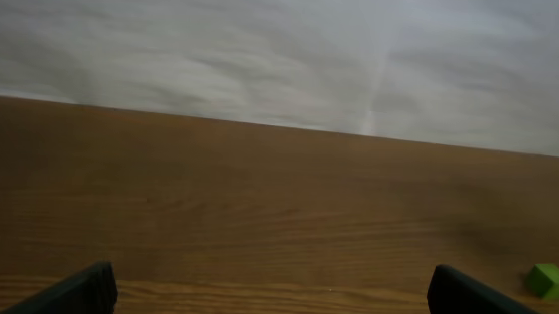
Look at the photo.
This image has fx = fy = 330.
Where along the depth axis is the green cube at 550,281, counting from the camera? A rough figure will do. -> Approx. 350 mm
Where along the depth axis is the pale wall at 275,53, counting from the camera? A rough figure will do. -> Approx. 594 mm
Where along the depth axis is the point at 309,24, counting from the camera? A rough figure will do. -> Approx. 575 mm
